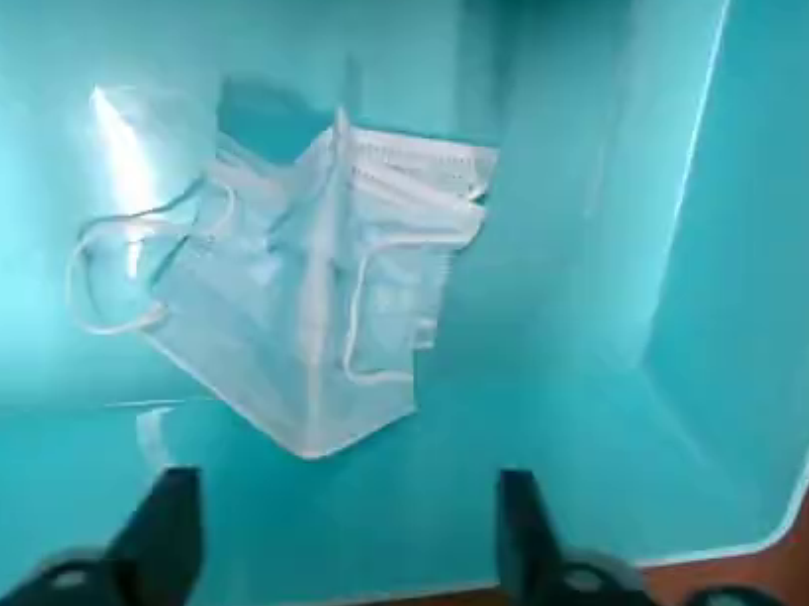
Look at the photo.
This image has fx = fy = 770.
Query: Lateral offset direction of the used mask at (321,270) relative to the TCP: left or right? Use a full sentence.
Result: Horizontally, the used mask at (321,270) is offset from the gripper to the left.
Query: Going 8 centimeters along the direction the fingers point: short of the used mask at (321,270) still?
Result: Yes
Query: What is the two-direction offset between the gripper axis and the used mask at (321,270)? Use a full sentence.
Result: The in-plane displacement from the gripper axis to the used mask at (321,270) amounts to 1.7 centimeters left and 3.2 centimeters up.
